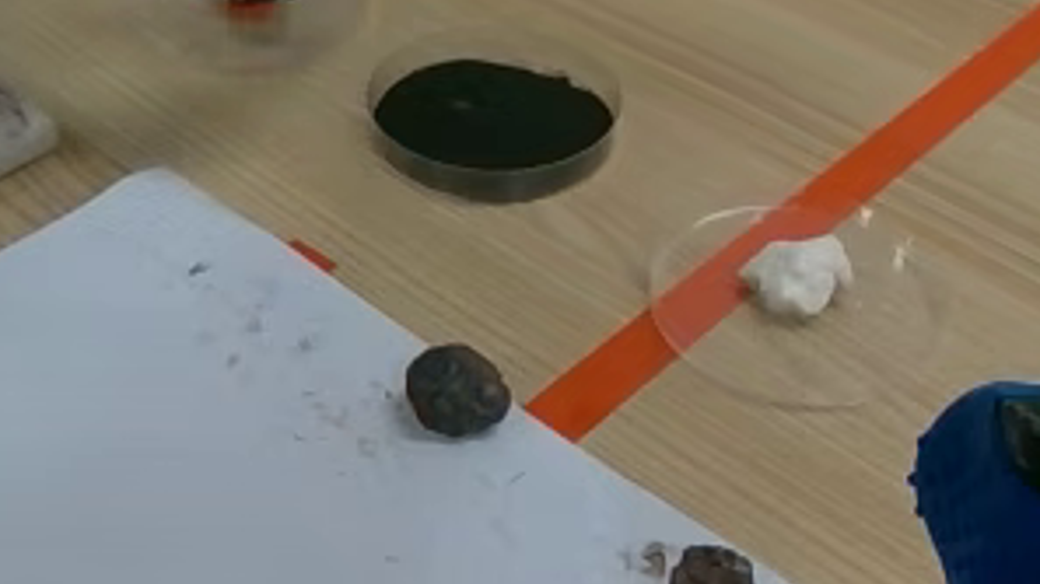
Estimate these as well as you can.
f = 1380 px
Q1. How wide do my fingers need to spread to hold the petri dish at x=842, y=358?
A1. roughly 9.1 cm

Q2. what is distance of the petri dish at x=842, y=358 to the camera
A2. roughly 41.7 cm

